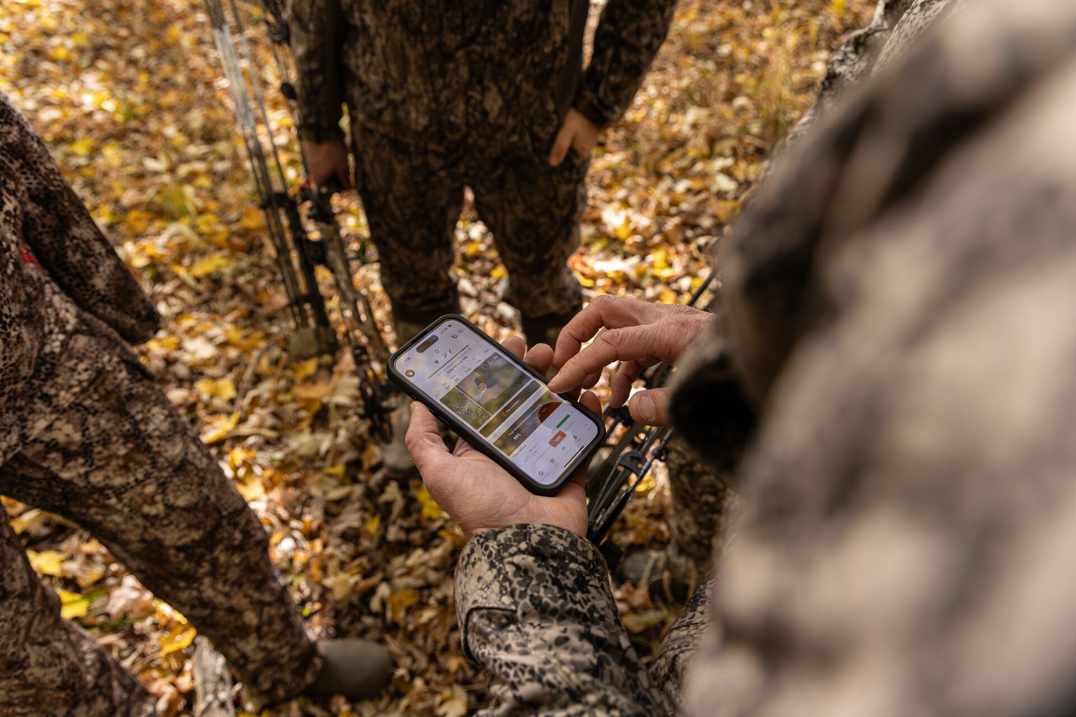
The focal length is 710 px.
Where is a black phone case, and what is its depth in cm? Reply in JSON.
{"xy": [473, 434], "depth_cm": 44.4}
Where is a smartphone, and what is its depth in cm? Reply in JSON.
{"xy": [496, 402], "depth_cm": 46.9}
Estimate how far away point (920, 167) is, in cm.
16.8
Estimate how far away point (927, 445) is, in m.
0.164
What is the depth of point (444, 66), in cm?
58.1
